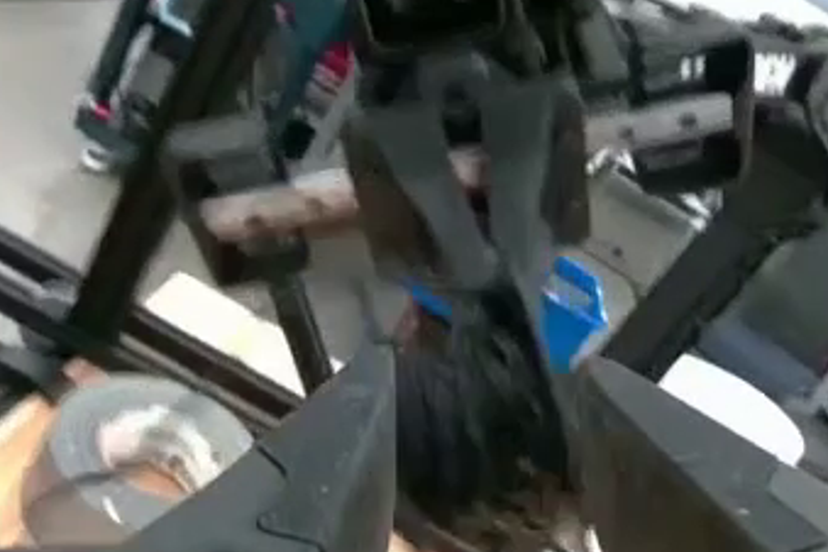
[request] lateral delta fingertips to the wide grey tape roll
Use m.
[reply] 0.189 m left
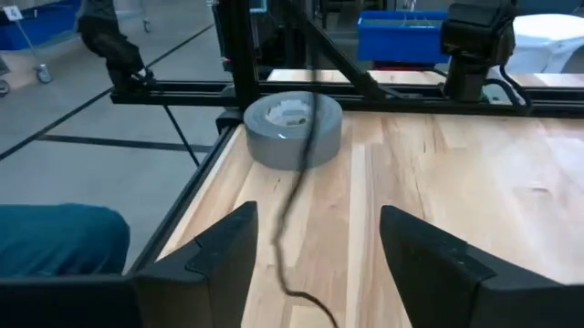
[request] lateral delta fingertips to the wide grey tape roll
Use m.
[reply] 0.035 m left
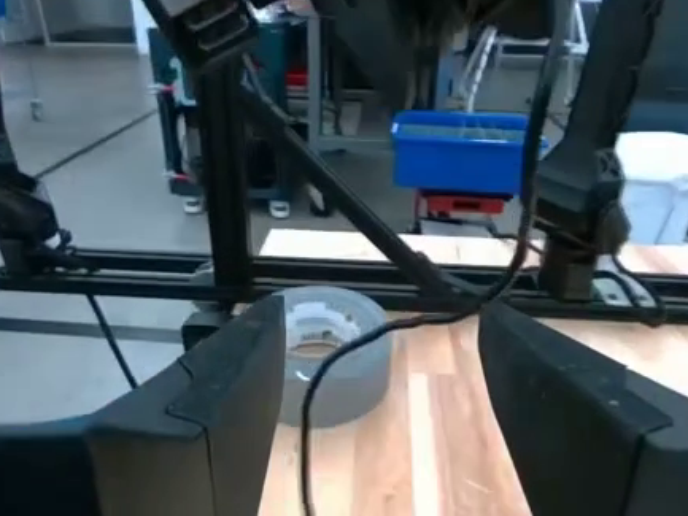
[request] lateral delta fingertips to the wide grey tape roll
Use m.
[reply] 0.016 m left
